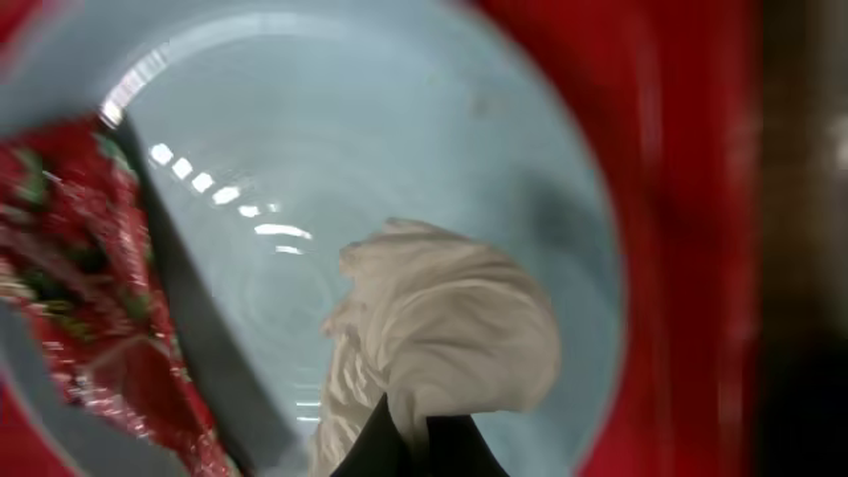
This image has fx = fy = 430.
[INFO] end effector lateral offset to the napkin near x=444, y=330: 0.6 centimeters right
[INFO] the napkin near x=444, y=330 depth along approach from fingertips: 1.4 centimeters
